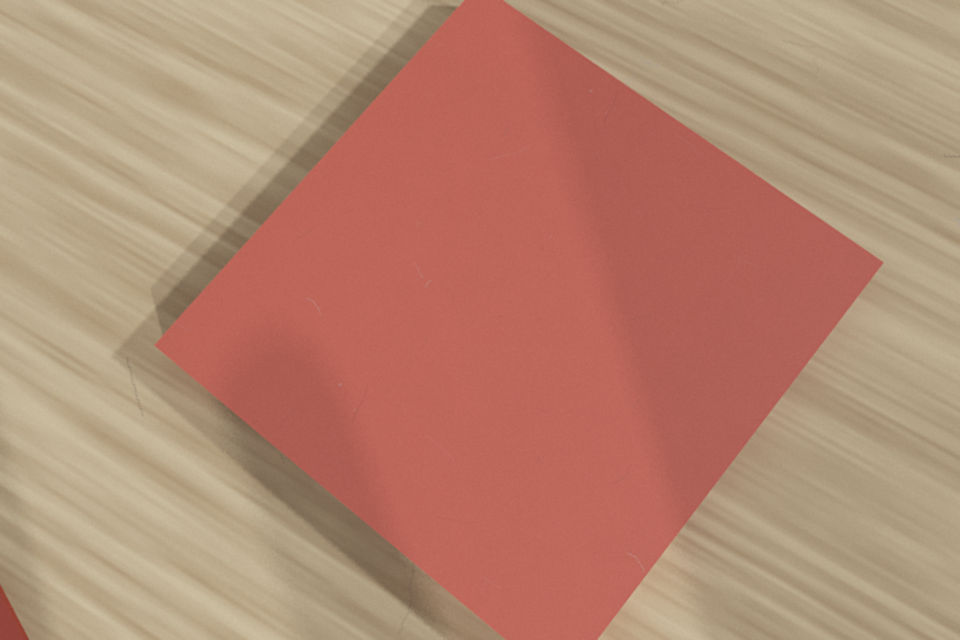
Point (269, 251) lies at roughly 241 mm from the camera.
The camera is separated from point (361, 185) by 244 mm.
The camera is separated from point (273, 341) by 235 mm.
In camera coordinates, point (527, 334) has a depth of 233 mm.
The camera is separated from point (531, 292) by 235 mm.
Point (731, 557) lies at roughly 228 mm from the camera.
Point (854, 369) sits 237 mm from the camera.
